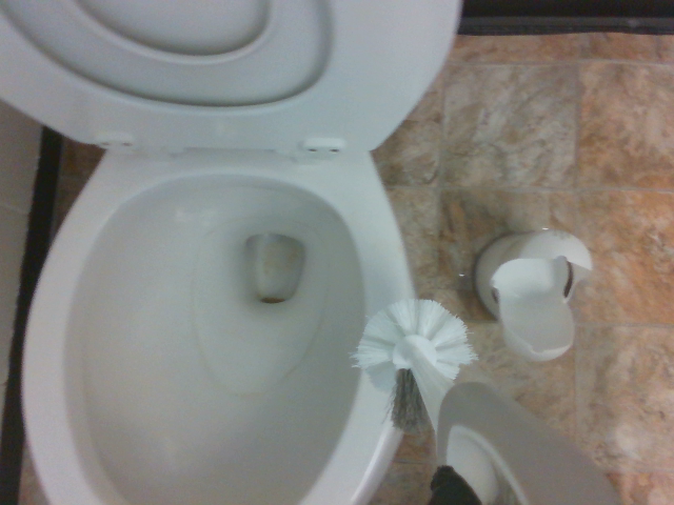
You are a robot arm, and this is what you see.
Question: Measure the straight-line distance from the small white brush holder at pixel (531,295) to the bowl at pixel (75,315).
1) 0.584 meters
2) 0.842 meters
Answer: 1) 0.584 meters

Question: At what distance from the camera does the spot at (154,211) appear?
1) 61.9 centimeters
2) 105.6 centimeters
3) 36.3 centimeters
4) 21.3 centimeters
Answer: 1) 61.9 centimeters

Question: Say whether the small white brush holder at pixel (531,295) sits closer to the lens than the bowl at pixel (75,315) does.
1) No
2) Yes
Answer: 1) No

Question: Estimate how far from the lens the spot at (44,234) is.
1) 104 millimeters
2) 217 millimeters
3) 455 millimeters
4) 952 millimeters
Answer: 4) 952 millimeters

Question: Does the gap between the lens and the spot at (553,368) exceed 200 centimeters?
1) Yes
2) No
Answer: 2) No

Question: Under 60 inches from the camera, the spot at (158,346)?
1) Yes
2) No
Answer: 1) Yes

